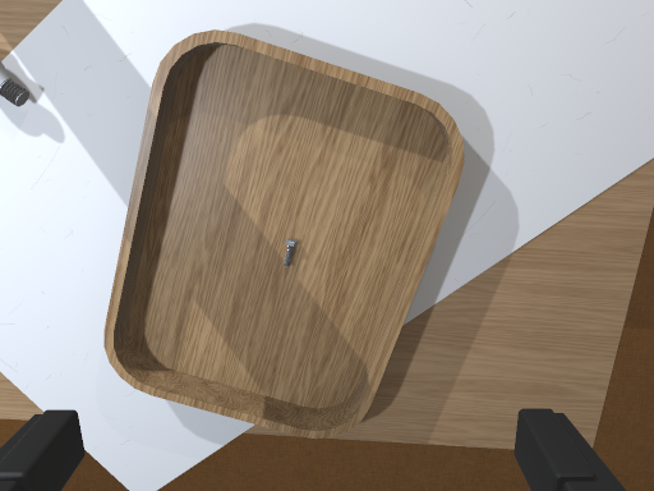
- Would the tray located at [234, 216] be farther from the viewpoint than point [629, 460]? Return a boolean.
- false
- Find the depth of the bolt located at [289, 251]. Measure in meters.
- The bolt located at [289, 251] is at a depth of 0.409 m.
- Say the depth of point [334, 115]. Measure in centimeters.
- The z-distance from the camera to point [334, 115] is 38.1 cm.
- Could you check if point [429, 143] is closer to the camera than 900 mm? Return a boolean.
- true
